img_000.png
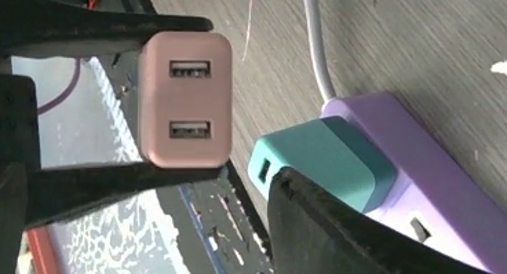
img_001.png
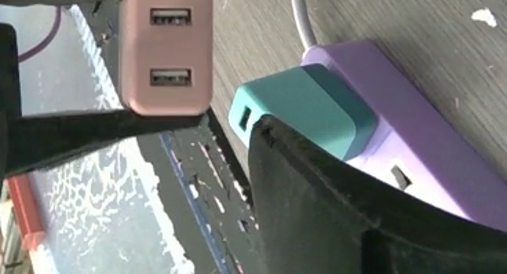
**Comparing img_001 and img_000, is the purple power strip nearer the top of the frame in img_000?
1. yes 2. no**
2

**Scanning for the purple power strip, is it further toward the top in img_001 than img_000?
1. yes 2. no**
1

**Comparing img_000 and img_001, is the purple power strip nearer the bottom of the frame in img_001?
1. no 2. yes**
1

